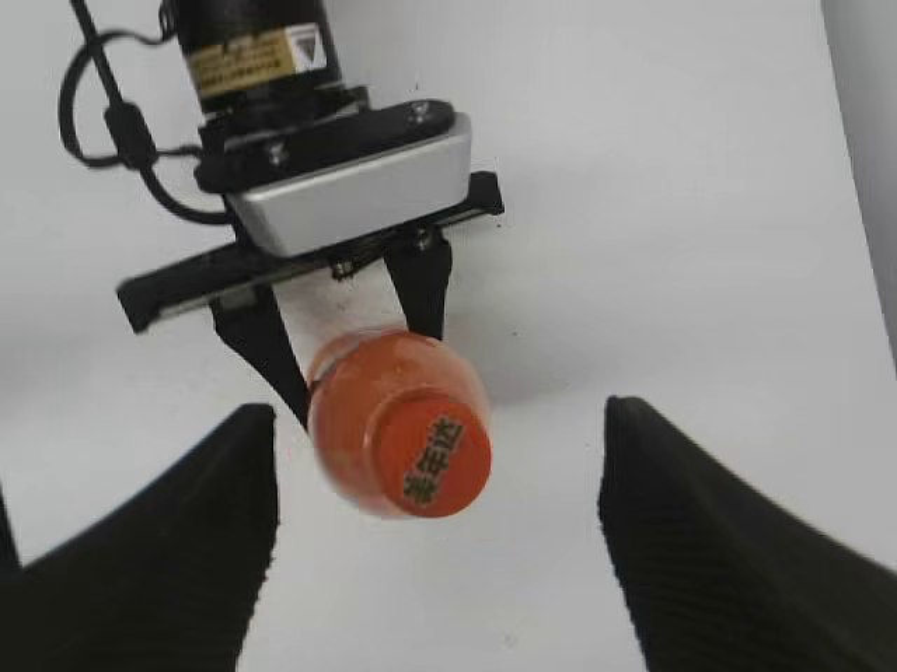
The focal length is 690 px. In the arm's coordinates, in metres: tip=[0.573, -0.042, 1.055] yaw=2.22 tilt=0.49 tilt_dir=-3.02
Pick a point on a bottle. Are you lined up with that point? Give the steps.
Bottle: pixel (400, 406)
Spot straight below the gripper: (379, 405)
Offset right in the picture ≈ 0.005 m
Offset up in the picture ≈ 0.000 m
Picture right, in the arm's axes = (cos(yaw), sin(yaw)) = (cos(2.22), sin(2.22)) = (-0.605, 0.797)
Picture up, in the arm's axes = (-sin(yaw), cos(yaw)) = (-0.797, -0.605)
Move = offset right × picture right + offset up × picture up = 0.005 × (-0.605, 0.797) + 0.000 × (-0.797, -0.605) = (-0.003, 0.004) m
New position = tip + move = (0.573, -0.042) + (-0.003, 0.004) = (0.570, -0.038) m
Distance to move = √((-0.003)² + 0.004²) = 0.005 m
Lined up (within 0.02 m)? 0.005 < 0.02, so yes
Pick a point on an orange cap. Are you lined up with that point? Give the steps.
Orange cap: pixel (430, 448)
Spot straight below the gripper: (379, 405)
Offset right in the picture ≈ 0.011 m
Offset up in the picture ≈ -0.009 m
Picture right, in the arm's axes = (cos(yaw), sin(yaw)) = (cos(2.22), sin(2.22)) = (-0.605, 0.797)
Picture up, in the arm's axes = (-sin(yaw), cos(yaw)) = (-0.797, -0.605)
Move = offset right × picture right + offset up × picture up = 0.011 × (-0.605, 0.797) + (-0.009) × (-0.797, -0.605) = (0.001, 0.014) m
New position = tip + move = (0.573, -0.042) + (0.001, 0.014) = (0.574, -0.028) m
Distance to move = √(0.001² + 0.014²) = 0.014 m
Lined up (within 0.02 m)? 0.014 < 0.02, so yes
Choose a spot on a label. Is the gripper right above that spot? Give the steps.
Label: pixel (241, 63)
Spot straight below the gripper: (379, 405)
Offset right in the picture ≈ -0.033 m
Offset up in the picture ≈ 0.112 m
Picture right, in the arm's axes = (cos(yaw), sin(yaw)) = (cos(2.22), sin(2.22)) = (-0.605, 0.797)
Picture up, in the arm's axes = (-sin(yaw), cos(yaw)) = (-0.797, -0.605)
Move = offset right × picture right + offset up × picture up = -0.033 × (-0.605, 0.797) + 0.112 × (-0.797, -0.605) = (-0.069, -0.094) m
New position = tip + move = (0.573, -0.042) + (-0.069, -0.094) = (0.504, -0.136) m
Distance to move = √((-0.069)² + (-0.094)²) = 0.117 m
Lined up (within 0.02 m)? 0.117 ≥ 0.02, so no
